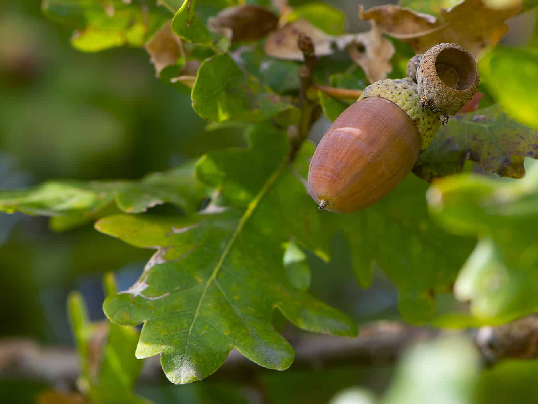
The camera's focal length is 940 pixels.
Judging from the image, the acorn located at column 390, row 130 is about 4.1 centimeters long.
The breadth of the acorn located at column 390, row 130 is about 1.6 centimeters.
